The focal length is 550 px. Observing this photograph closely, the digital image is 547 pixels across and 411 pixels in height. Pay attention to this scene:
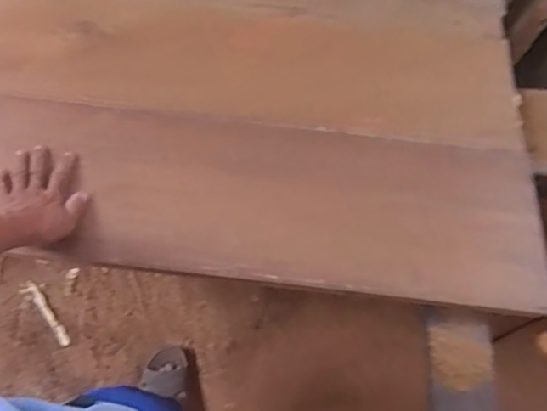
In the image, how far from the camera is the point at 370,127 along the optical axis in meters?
0.898

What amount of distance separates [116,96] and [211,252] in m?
0.319

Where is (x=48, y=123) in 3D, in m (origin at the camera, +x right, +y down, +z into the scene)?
(-0.356, -0.130, 0.833)

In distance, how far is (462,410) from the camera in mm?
752

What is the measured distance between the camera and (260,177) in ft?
2.691

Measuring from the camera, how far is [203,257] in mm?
770

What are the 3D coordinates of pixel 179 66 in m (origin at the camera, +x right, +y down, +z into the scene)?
(-0.160, -0.237, 0.900)

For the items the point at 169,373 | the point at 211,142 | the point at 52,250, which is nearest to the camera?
the point at 52,250

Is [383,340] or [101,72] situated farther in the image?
[383,340]

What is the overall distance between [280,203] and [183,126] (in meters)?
0.208

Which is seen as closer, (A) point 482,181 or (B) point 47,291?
(A) point 482,181

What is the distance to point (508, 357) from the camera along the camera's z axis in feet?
4.772

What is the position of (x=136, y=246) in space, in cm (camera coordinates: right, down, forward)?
(-19.2, 5.5, 75.5)

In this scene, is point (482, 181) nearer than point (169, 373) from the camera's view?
Yes

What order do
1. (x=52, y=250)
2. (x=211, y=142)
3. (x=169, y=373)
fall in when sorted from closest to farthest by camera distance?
1. (x=52, y=250)
2. (x=211, y=142)
3. (x=169, y=373)

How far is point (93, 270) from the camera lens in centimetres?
145.0

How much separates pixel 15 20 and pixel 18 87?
0.145m

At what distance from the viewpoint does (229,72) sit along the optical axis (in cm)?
90.5

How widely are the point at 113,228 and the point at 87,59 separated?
1.046ft

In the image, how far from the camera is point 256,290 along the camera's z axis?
146.3 cm

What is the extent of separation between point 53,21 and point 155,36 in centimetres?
18.3

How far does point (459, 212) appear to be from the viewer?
0.843 m

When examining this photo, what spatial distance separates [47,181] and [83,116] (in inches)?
5.15
